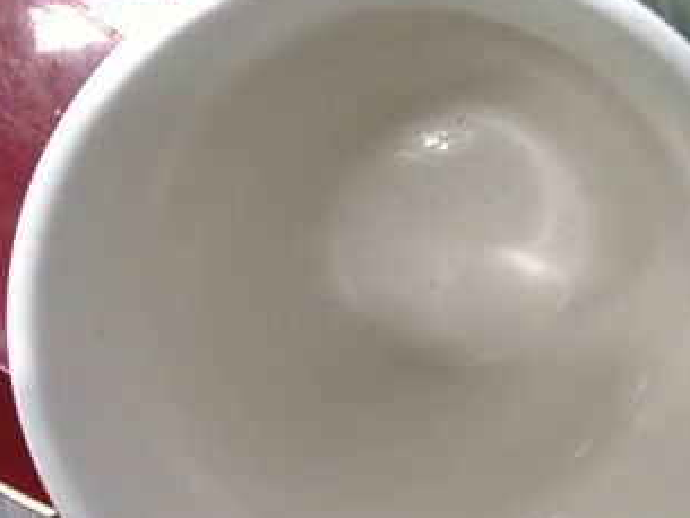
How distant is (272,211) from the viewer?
0.400ft

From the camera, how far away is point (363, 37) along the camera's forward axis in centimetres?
10.6

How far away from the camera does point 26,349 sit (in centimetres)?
9.8

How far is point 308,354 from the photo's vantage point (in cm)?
12.6

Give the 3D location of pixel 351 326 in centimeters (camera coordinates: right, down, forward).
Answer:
(0.1, 0.9, 12.8)

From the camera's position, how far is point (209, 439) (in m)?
0.114

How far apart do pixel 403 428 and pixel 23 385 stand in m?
0.048

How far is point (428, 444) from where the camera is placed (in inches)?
4.83

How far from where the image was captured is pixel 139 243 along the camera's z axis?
0.108 meters

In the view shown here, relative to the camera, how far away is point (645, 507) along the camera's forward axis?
4.11 inches

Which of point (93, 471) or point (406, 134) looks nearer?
point (93, 471)

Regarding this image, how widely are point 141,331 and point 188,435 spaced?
13 mm

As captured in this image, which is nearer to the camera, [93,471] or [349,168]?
[93,471]

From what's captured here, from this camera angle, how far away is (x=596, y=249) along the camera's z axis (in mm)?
119

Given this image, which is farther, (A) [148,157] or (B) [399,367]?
(B) [399,367]

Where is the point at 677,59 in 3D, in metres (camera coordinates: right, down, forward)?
(0.030, -0.018, 0.089)

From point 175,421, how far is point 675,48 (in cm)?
6.6

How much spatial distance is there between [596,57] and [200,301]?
5.2cm

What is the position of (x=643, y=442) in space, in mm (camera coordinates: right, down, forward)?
(34, 21, 109)

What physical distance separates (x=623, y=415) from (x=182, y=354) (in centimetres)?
5.2
